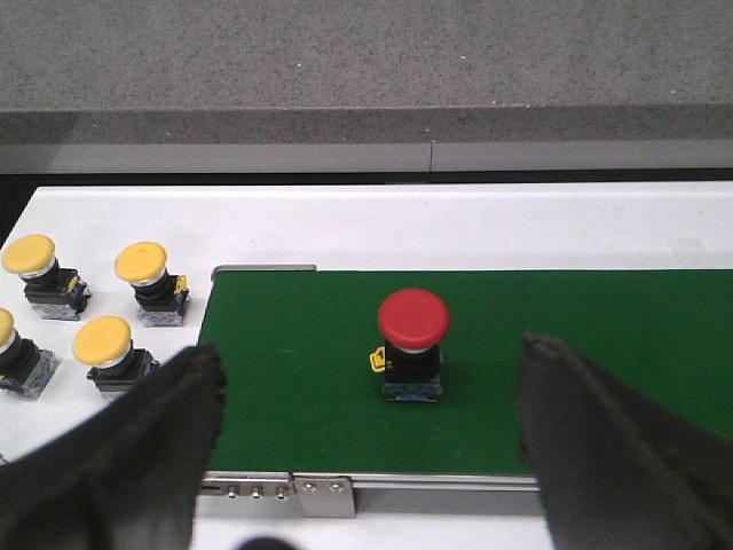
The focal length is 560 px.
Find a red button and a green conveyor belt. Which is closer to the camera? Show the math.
Red button: at (414, 315), depth ≈ 31.0 cm
Green conveyor belt: at (296, 335), depth ≈ 38.6 cm
Compare the depths: 31.0 < 38.6
Closer: red button
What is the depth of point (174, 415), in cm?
9.0
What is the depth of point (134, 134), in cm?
53.8
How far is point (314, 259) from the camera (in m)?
0.515
